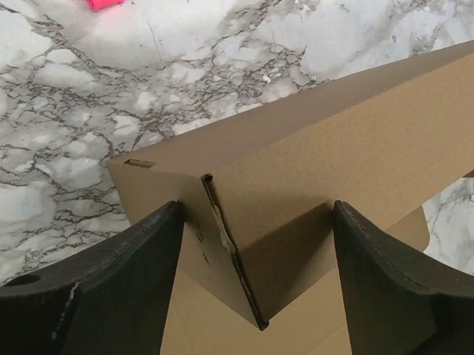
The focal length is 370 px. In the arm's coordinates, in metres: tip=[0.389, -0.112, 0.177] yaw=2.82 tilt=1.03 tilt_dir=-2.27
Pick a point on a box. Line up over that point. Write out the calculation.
Box: at (368, 141)
Where the gripper would land: (256, 209)
Offset right in the image: about 0.043 m
Offset up in the image: about 0.027 m
Image right, in the arm's axes = (cos(yaw), sin(yaw)) = (cos(2.82), sin(2.82)) = (-0.949, 0.316)
Image up, in the arm's axes = (-sin(yaw), cos(yaw)) = (-0.316, -0.949)
Move = offset right * image right + offset up * image up = 0.043 * (-0.949, 0.316) + 0.027 * (-0.316, -0.949) = (-0.049, -0.012) m
Goal = tip + move = (0.389, -0.112) + (-0.049, -0.012) = (0.340, -0.124) m
Length of the move = sqrt((-0.049)^2 + (-0.012)^2) = 0.050 m
Already lined up (within 0.02 m)? 0.050 >= 0.02, so no
